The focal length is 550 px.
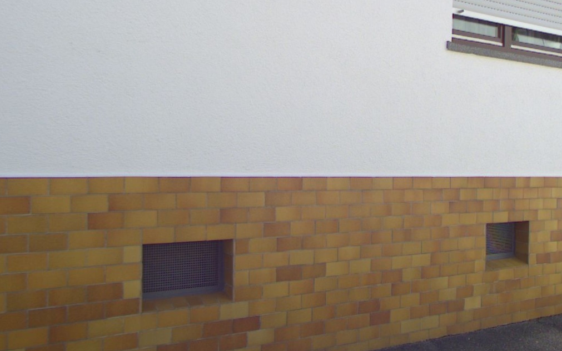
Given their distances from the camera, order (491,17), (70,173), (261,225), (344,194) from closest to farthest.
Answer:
(70,173)
(261,225)
(344,194)
(491,17)

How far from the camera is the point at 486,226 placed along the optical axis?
4854 millimetres

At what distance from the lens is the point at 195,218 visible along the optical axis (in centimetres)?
344

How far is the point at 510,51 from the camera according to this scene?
4.64 metres

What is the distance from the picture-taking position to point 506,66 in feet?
15.5

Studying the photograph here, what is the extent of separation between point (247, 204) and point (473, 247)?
2.15 meters

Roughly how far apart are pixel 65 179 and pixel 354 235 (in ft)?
6.53

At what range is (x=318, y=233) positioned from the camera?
3868mm

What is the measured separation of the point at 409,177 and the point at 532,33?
95.9 inches

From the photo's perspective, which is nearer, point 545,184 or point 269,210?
point 269,210

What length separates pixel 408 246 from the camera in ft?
13.8

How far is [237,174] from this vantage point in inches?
141

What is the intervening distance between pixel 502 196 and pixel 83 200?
3.47 metres

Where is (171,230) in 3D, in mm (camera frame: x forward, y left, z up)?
(3360, 656, -320)

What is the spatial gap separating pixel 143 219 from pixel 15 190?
27.0 inches

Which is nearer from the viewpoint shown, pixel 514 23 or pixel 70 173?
pixel 70 173

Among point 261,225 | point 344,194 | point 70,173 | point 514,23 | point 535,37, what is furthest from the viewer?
point 535,37

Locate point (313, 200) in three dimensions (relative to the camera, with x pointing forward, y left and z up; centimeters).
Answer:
(385, -23, -17)

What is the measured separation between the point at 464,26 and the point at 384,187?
6.24 feet

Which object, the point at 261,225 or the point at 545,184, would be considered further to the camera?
the point at 545,184

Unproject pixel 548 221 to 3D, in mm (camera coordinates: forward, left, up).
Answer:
(5057, -2531, -415)

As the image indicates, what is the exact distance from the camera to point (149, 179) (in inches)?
129

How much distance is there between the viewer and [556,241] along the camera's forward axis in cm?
511
